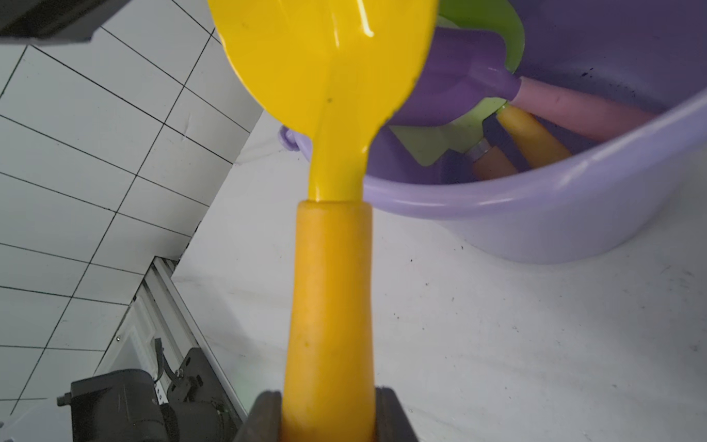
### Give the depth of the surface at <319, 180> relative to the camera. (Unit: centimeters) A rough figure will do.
8

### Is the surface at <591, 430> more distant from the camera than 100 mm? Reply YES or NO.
YES.

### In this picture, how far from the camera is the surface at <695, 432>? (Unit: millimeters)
201

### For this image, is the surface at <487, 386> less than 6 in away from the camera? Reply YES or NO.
NO.

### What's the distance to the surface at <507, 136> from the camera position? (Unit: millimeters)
268

